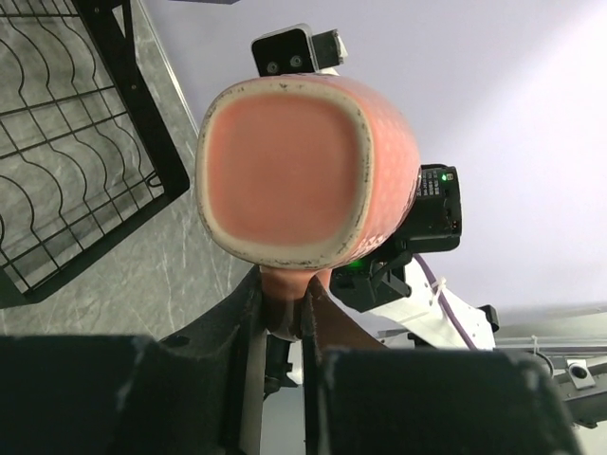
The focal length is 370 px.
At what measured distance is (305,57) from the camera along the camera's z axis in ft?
0.844

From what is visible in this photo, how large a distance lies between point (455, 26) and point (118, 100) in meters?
0.516

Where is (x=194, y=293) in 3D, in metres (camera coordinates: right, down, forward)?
(-0.182, 0.108, 0.629)

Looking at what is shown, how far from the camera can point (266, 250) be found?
85 mm

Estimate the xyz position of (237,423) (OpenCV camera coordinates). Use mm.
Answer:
(-12, 36, 69)

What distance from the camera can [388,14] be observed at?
1.917 ft

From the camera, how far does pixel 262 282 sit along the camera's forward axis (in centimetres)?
12.2

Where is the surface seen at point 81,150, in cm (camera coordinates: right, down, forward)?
(-27.7, -10.0, 46.1)

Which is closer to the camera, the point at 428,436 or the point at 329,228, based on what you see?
the point at 428,436

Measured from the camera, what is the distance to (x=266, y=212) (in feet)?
0.272

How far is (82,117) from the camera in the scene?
46.6cm

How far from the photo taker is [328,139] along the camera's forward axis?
0.079m

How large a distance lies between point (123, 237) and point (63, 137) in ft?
0.468

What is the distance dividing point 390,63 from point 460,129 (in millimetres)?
169

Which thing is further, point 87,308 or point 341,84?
point 87,308

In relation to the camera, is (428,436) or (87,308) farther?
(87,308)

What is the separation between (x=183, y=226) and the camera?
629mm

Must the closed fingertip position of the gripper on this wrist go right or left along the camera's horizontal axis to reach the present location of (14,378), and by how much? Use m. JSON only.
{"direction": "left", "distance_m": 0.019}

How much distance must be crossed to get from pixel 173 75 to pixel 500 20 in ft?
1.783

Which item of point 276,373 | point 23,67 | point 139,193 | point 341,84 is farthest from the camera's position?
point 276,373

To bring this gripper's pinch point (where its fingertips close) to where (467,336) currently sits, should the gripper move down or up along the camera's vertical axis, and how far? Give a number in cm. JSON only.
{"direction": "down", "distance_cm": 10.0}

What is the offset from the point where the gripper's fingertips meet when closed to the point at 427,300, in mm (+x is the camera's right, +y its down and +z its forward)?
(134, 54, 231)

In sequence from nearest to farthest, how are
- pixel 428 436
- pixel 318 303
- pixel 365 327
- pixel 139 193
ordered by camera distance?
pixel 428 436
pixel 318 303
pixel 139 193
pixel 365 327

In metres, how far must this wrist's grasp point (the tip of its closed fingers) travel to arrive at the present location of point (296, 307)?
0.038

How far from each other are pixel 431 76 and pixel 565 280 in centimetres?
51.1

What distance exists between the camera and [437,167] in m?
0.293

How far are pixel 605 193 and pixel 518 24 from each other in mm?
343
